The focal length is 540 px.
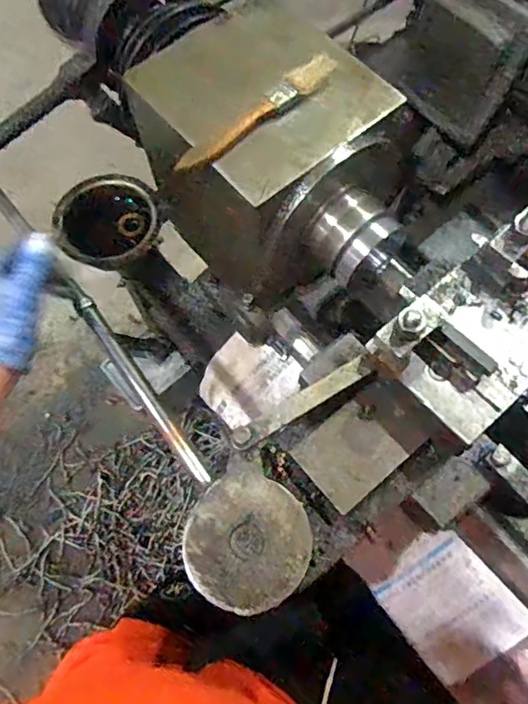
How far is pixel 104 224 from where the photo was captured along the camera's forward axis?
68.8 centimetres

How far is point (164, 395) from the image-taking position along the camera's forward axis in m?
0.724

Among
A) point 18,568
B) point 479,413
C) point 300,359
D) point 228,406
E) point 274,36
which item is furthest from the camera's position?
point 18,568

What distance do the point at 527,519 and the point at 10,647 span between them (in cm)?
116.0

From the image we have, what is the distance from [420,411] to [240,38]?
359mm

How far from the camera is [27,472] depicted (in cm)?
133.7

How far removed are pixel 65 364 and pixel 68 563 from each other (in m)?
0.525

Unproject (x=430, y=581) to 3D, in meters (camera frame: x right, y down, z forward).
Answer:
(0.166, 0.230, 0.540)

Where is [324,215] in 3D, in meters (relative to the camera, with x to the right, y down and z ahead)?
(0.049, -0.110, 0.435)

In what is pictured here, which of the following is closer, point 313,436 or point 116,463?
point 313,436

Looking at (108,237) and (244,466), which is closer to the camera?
(244,466)

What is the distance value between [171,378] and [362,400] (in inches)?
12.86

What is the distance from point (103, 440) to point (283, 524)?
1.065m

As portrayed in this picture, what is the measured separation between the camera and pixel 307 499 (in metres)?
0.458

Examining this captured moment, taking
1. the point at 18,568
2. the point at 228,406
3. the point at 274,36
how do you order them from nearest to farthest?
the point at 274,36 < the point at 228,406 < the point at 18,568

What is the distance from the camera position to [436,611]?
536 millimetres

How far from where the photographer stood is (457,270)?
47.2 centimetres

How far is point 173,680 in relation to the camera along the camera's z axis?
482 millimetres

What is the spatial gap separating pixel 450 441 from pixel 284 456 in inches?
5.63

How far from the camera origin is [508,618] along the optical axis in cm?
51.4

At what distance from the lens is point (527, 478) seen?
1.454ft

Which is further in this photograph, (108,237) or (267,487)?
(108,237)

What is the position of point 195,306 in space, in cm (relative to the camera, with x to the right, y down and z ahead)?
(-9.0, -6.0, 71.0)
